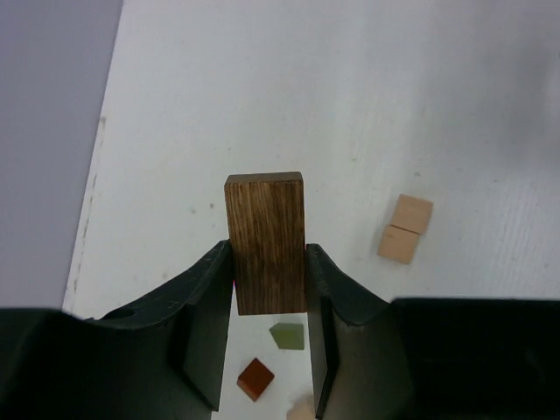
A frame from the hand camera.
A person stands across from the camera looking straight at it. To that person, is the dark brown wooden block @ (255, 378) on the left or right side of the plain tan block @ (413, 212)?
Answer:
right
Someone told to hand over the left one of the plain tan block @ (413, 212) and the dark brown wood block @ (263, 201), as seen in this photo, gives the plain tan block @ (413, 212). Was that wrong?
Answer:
yes
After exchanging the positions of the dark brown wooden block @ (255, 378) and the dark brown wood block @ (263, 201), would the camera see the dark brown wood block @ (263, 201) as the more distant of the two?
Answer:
yes
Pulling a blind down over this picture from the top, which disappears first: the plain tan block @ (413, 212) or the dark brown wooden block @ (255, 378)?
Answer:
the plain tan block
